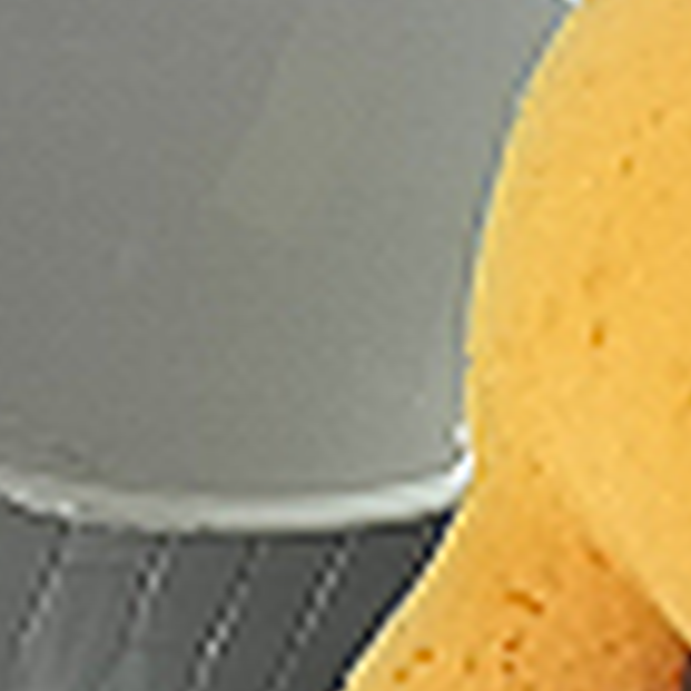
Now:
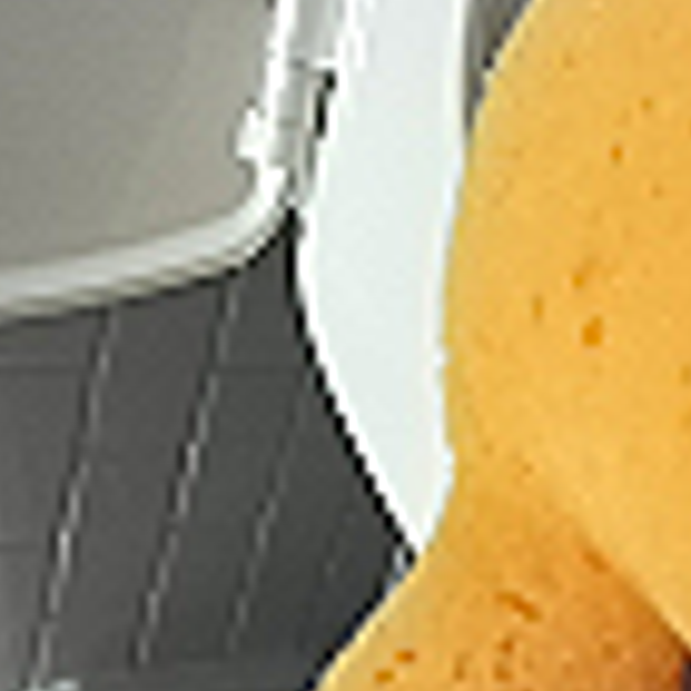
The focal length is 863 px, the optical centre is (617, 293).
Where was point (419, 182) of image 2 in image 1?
hidden
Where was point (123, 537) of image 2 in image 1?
[256, 650]
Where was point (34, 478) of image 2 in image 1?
[207, 592]
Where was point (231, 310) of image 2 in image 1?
hidden
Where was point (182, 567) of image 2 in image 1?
[293, 682]
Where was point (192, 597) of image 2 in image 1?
out of view
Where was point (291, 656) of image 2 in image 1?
out of view
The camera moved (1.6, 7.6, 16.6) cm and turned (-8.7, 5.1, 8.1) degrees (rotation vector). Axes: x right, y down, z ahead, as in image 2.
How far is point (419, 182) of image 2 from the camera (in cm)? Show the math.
Same point in image 1: hidden, so can't triangulate
Estimated depth ≈ 27.7 cm
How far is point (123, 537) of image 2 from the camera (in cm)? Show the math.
Same point in image 1: (256, 650)
Lens distortion: small
Without the rotation = (256, 650) rotated by (8.7, -5.1, -8.1) degrees = (230, 566)
Shift in x = 230 - 123 = 107 px
Pixels from centre = 230 - 617 = -387 px
Depth = (focal length * move right - pixels from centre * move ahead) / shift = (863 * 1.6 - (-387) * 16.6) / 107 = (1380.8 - (-6424.2)) / 107 = 7805 / 107 = 72.9 cm
